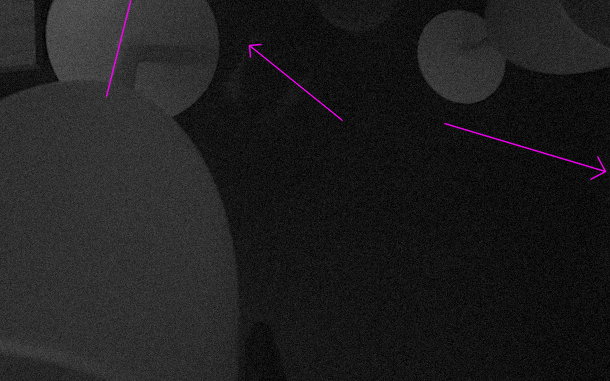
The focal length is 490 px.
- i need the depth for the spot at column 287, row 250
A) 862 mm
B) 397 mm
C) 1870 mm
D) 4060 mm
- B
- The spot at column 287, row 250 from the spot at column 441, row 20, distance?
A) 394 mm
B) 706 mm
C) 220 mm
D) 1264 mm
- C
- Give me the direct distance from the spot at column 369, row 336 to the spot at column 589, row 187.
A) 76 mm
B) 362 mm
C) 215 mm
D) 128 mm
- C
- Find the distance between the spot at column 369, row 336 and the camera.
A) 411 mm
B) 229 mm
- A
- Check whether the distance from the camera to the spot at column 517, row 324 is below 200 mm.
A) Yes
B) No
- B
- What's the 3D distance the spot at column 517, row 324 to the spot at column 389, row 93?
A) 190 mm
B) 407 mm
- A
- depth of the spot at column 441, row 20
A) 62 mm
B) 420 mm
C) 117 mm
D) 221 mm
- B
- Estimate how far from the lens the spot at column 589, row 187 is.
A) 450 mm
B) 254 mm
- A
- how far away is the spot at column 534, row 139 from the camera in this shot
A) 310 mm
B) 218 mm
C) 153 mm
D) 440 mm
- D
